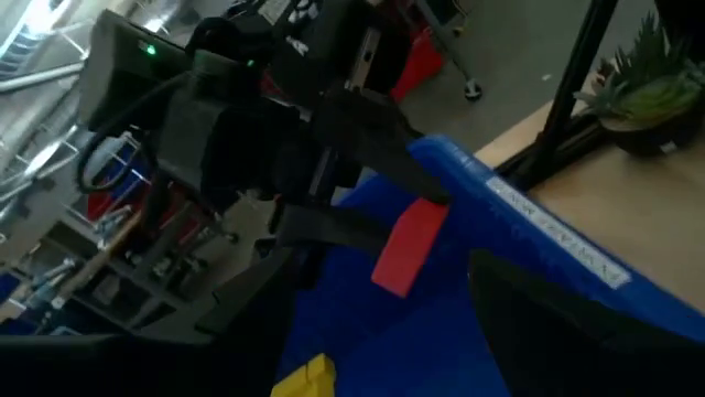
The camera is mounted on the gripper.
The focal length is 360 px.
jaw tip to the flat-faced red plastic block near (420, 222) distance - 7cm
